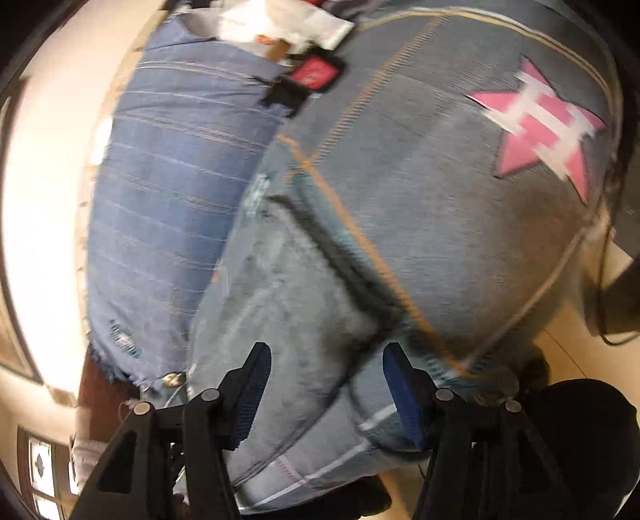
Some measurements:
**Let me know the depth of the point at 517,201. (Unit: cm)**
8.7 cm

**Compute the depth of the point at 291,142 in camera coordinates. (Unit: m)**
0.263 m

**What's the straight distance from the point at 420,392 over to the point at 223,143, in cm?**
53.9 cm

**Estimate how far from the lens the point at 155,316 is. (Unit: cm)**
61.1 cm

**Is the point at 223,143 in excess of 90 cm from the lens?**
no

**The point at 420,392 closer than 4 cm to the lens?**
no

